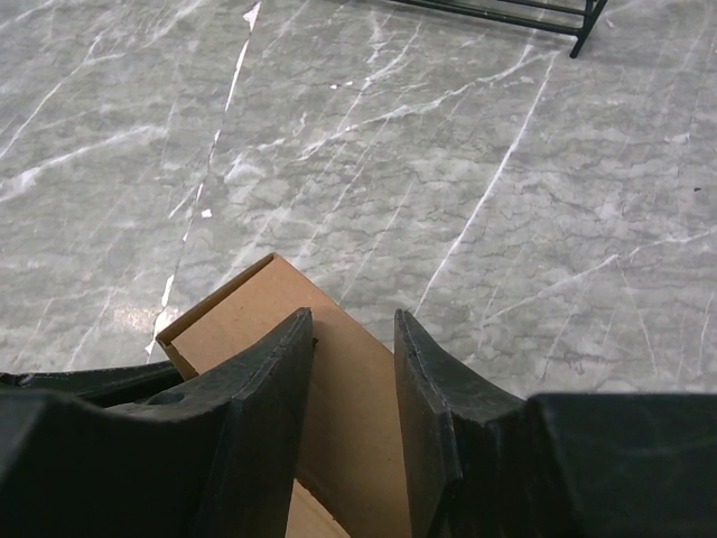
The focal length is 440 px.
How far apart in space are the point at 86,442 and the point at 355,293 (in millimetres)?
213

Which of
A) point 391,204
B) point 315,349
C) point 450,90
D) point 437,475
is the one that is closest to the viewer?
point 437,475

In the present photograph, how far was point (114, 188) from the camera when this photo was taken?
0.902 ft

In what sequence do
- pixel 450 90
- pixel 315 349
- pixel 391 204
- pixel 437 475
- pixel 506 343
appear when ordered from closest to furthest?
pixel 437 475 < pixel 315 349 < pixel 506 343 < pixel 391 204 < pixel 450 90

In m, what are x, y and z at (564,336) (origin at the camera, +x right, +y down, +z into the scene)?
(0.109, 0.039, 0.242)

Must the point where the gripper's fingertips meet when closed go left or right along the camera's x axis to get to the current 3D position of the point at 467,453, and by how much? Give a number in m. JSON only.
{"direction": "right", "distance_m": 0.017}

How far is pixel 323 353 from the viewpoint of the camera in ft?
0.489

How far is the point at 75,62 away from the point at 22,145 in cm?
7.1

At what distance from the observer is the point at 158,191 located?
0.900ft

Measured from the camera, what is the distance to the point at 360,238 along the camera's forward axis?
26.2 centimetres

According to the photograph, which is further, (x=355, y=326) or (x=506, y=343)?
(x=506, y=343)

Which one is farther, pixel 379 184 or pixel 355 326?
pixel 379 184

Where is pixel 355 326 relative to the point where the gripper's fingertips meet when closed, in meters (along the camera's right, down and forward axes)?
(0.001, 0.003, 0.005)

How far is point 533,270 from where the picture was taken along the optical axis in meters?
0.255

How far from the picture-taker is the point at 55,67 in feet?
1.009

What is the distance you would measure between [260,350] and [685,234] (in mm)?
270

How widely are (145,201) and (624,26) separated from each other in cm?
35.3

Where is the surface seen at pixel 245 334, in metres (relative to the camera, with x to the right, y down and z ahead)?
(-0.041, 0.023, 0.148)

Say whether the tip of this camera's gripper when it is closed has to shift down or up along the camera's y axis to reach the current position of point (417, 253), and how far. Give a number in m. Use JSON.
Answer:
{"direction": "up", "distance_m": 0.026}

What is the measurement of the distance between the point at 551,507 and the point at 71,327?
0.280m

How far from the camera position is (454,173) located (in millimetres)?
276

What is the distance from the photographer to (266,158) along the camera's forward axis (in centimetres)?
28.1

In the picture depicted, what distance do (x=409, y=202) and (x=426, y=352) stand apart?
17.7cm

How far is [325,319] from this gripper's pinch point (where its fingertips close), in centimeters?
1.1

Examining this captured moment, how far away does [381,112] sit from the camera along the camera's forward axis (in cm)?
29.2

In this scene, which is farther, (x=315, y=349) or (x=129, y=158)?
(x=129, y=158)

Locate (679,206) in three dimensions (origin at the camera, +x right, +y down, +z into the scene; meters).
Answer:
(0.192, -0.037, 0.268)
